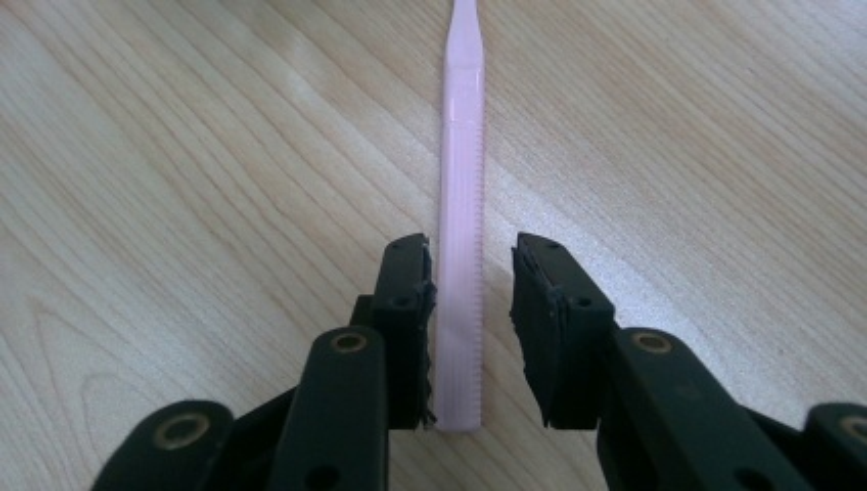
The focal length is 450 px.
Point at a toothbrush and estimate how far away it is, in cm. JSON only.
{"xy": [459, 281], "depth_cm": 12.9}
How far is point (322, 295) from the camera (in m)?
0.13
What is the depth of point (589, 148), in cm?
13.2
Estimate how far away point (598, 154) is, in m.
0.13
